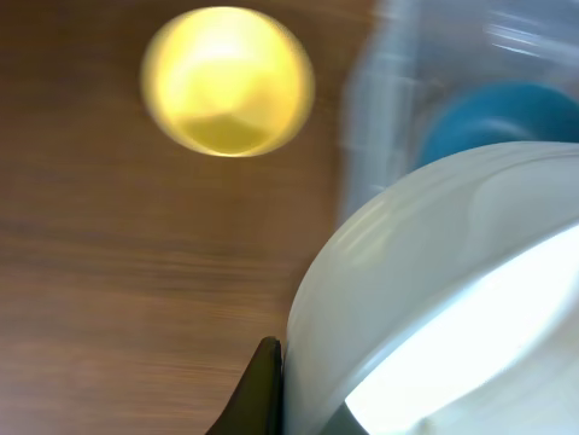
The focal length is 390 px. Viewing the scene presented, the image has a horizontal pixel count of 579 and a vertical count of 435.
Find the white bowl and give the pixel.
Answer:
[483, 290]

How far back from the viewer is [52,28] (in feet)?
1.08

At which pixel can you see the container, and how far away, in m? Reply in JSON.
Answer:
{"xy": [386, 110], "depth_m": 0.374}

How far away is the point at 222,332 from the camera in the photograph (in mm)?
331

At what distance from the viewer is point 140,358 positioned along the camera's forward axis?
317mm

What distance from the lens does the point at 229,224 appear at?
1.118ft

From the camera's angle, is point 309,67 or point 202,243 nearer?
point 202,243

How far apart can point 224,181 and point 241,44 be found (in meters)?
0.12

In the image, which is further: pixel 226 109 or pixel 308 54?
pixel 308 54

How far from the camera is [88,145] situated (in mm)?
325

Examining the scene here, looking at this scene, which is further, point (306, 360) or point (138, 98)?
point (138, 98)

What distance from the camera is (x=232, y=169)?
34.5cm

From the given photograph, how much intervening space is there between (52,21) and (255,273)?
0.27 m

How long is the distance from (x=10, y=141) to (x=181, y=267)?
0.558 ft

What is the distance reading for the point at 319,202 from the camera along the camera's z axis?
357mm

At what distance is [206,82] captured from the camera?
345 millimetres

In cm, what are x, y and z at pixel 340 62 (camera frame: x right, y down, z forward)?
(4.9, -14.8, 37.4)

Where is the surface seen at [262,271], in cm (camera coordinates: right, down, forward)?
(-2.4, 4.7, 34.2)

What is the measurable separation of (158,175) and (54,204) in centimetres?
8.4
